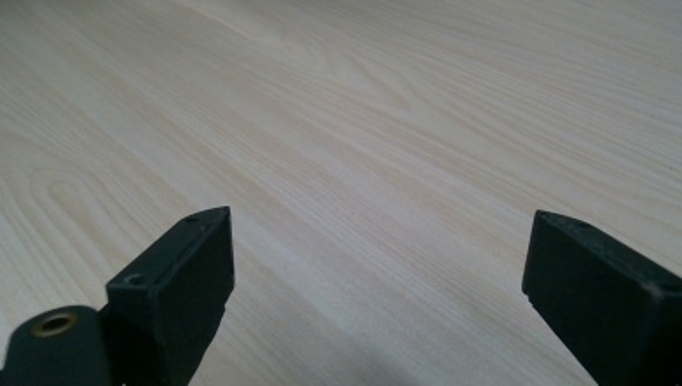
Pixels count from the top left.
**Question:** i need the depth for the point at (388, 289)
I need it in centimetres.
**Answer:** I'd say 15.5 cm.

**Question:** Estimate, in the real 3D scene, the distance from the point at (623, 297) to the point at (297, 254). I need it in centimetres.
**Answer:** ~12.0 cm

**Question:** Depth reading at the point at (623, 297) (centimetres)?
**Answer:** 6.3 cm, roughly.

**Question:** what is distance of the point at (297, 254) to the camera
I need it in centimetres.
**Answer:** Close to 16.3 cm.

